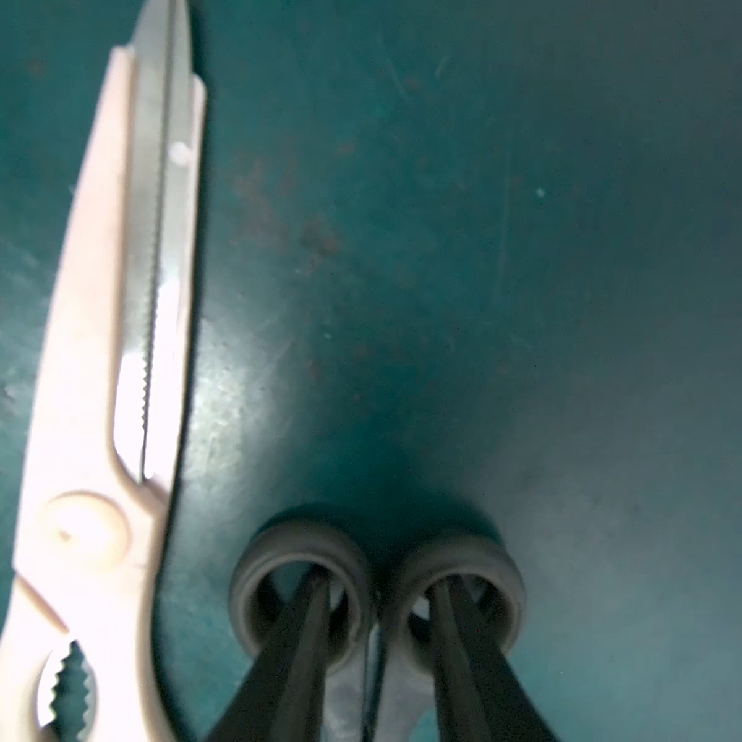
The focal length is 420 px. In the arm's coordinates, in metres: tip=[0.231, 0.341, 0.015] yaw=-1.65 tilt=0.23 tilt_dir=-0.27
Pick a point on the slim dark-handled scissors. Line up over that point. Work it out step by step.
Slim dark-handled scissors: at (302, 530)
Spot straight below the gripper: (378, 608)
Error right in the picture ≈ -0.018 m
Error up in the picture ≈ 0.019 m
Picture right, in the arm's axes = (cos(yaw), sin(yaw)) = (cos(-1.65), sin(-1.65)) = (-0.079, -0.997)
Picture up, in the arm's axes = (-sin(yaw), cos(yaw)) = (0.997, -0.079)
Move = error right * picture right + error up * picture up = -0.018 * (-0.079, -0.997) + 0.019 * (0.997, -0.079) = (0.020, 0.016) m
Target = tip + move = (0.231, 0.341) + (0.020, 0.016) = (0.251, 0.357) m
Length of the move = sqrt(0.020^2 + 0.016^2) = 0.026 m
Lined up to begin with (within 0.02 m)? 0.026 >= 0.02, so no
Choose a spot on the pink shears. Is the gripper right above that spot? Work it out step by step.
Pink shears: at (98, 360)
Spot straight below the gripper: (378, 608)
Error right in the picture ≈ -0.055 m
Error up in the picture ≈ 0.055 m
Picture right, in the arm's axes = (cos(yaw), sin(yaw)) = (cos(-1.65), sin(-1.65)) = (-0.079, -0.997)
Picture up, in the arm's axes = (-sin(yaw), cos(yaw)) = (0.997, -0.079)
Move = error right * picture right + error up * picture up = -0.055 * (-0.079, -0.997) + 0.055 * (0.997, -0.079) = (0.059, 0.050) m
Target = tip + move = (0.231, 0.341) + (0.059, 0.050) = (0.290, 0.391) m
Length of the move = sqrt(0.059^2 + 0.050^2) = 0.077 m
Lined up (within 0.02 m)? 0.077 >= 0.02, so no
